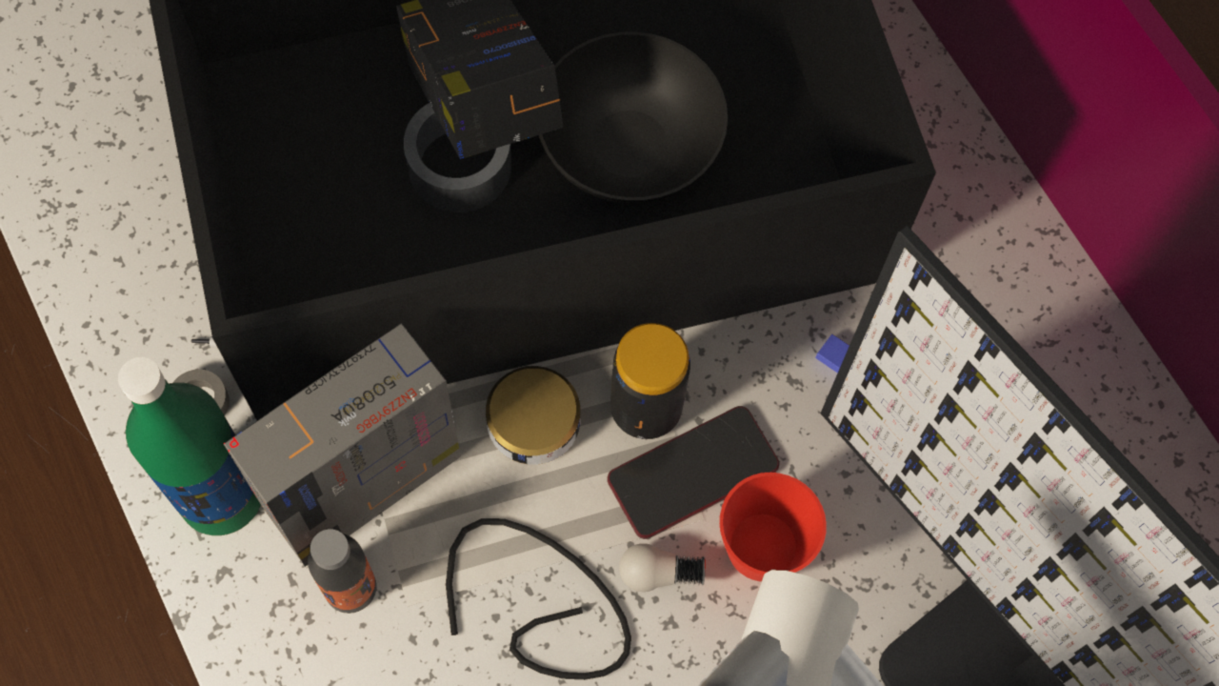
estimated depth of the bottle at (341, 572) (meters) ... 1.34
the can at (532, 414) / point (201, 508) distance (meters) ... 0.30
est. distance point (277, 299) to the bottle at (341, 572) (meters) ... 0.32
distance from camera to the can at (532, 414) (meters) ... 1.47
